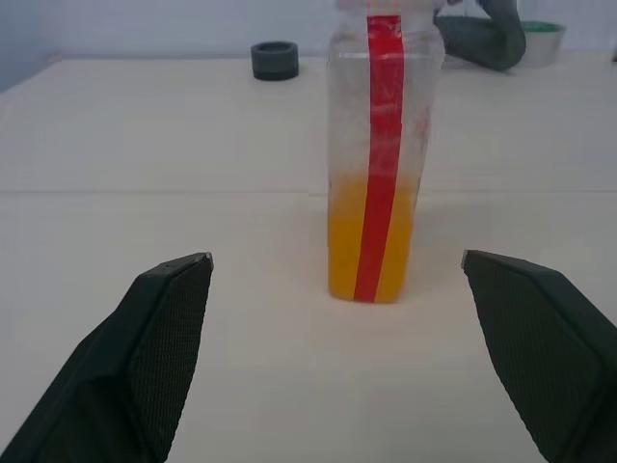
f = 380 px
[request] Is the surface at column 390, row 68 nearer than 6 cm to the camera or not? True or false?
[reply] False
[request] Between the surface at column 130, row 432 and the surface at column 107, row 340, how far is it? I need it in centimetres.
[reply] 1.5 cm or so.
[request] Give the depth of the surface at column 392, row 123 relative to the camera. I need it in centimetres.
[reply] Around 15.4 cm.
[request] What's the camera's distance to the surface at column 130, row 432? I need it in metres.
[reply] I'd estimate 0.061 m.
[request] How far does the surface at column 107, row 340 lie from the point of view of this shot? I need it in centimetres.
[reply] 6.2 cm.
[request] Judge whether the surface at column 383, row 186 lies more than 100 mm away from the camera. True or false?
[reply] True
